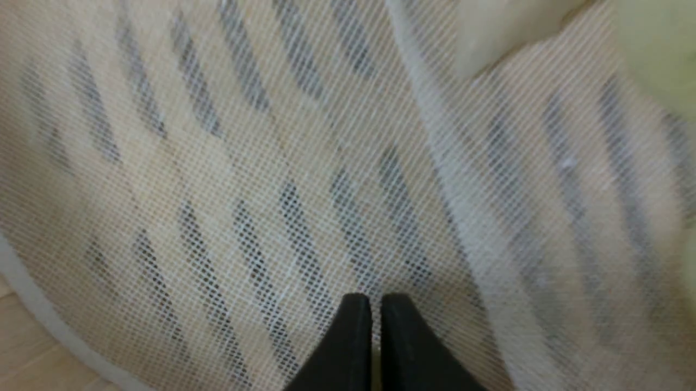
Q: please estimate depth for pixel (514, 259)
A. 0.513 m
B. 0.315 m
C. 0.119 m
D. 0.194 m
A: C. 0.119 m
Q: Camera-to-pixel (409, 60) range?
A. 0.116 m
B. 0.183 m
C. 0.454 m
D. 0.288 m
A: A. 0.116 m
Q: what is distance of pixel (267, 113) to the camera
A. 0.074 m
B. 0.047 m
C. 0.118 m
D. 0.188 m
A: C. 0.118 m
